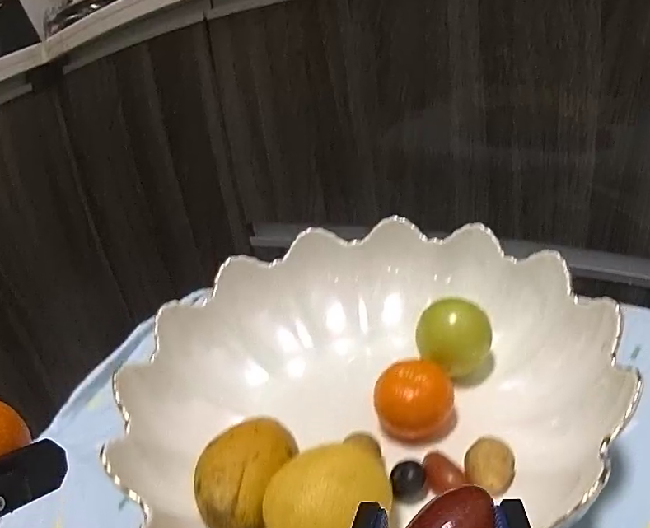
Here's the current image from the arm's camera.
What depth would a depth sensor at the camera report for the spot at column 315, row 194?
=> 675 millimeters
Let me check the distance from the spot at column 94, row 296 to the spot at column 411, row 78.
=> 729 millimeters
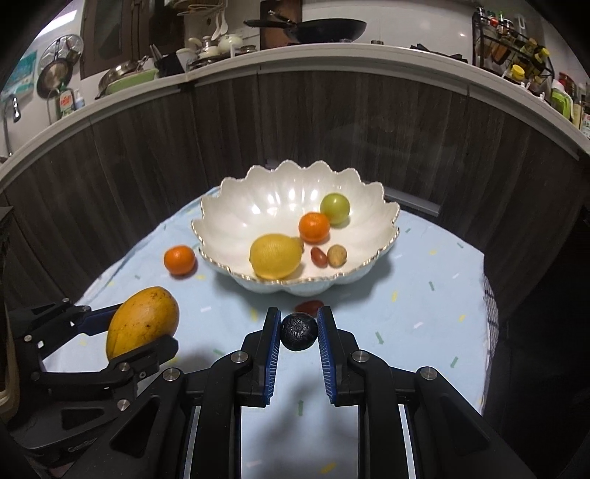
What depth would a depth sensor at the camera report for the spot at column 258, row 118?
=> 644 millimeters
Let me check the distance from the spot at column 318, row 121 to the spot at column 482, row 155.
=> 445 millimeters
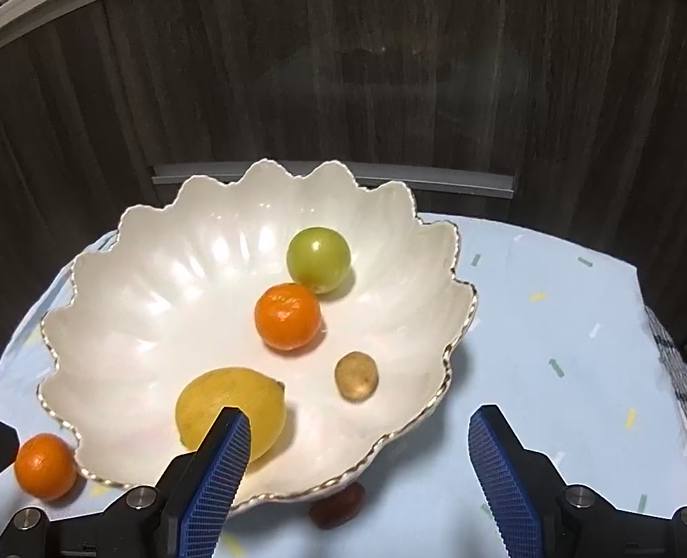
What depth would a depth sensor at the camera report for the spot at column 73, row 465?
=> 212 millimeters
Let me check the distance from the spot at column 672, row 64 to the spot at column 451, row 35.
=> 291 millimeters
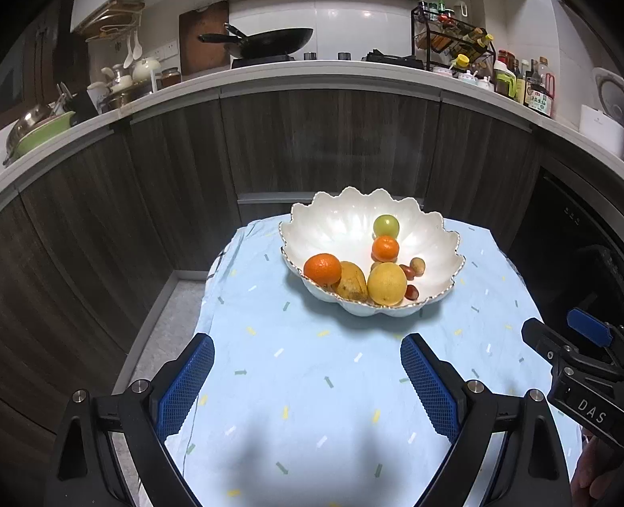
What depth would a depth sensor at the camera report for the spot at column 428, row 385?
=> 77 millimeters
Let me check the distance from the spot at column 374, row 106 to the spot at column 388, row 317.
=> 519 millimeters
